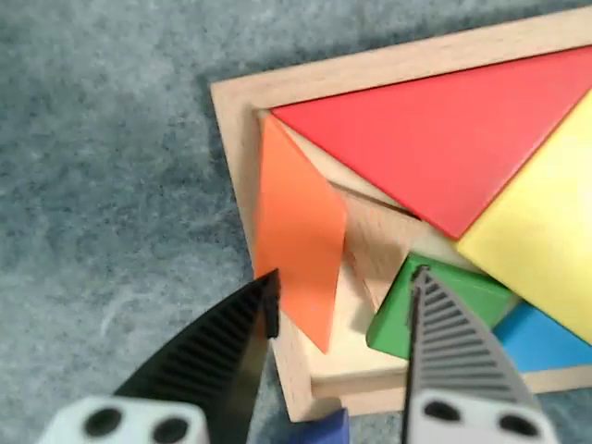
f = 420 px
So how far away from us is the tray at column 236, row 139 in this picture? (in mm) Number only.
123

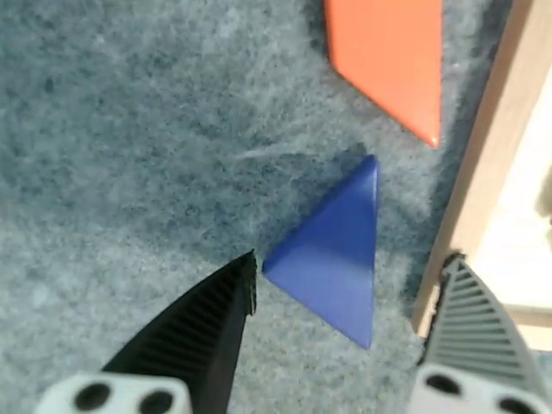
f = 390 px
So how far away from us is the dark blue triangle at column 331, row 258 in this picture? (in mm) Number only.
115

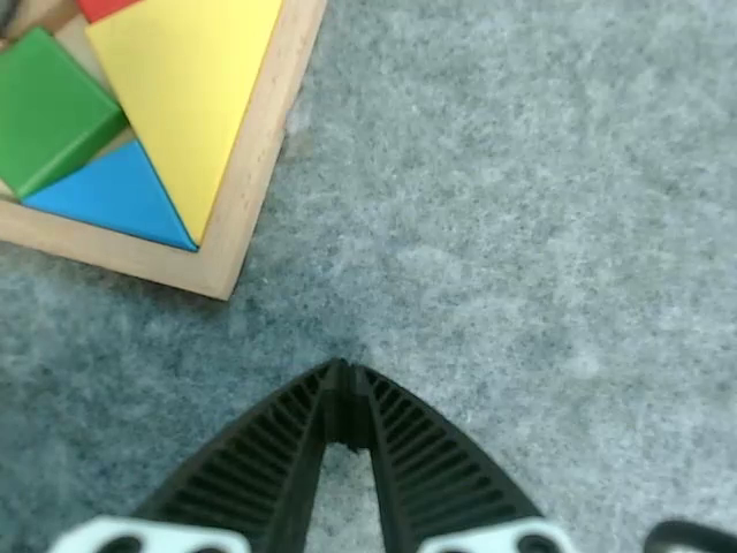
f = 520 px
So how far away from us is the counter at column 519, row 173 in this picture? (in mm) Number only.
142

